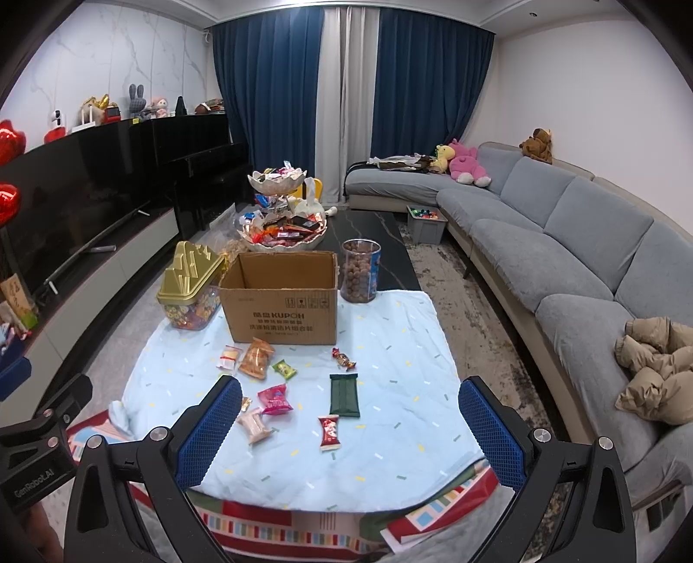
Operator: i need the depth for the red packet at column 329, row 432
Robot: 39.2 cm
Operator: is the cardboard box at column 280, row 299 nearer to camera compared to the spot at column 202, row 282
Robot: yep
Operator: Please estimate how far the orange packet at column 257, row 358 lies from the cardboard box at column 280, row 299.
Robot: 12.6 cm
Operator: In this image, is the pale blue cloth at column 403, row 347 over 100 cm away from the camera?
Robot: nope
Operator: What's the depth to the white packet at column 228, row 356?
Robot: 51.4 cm
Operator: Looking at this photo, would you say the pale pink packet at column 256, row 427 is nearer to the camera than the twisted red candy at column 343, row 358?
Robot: yep
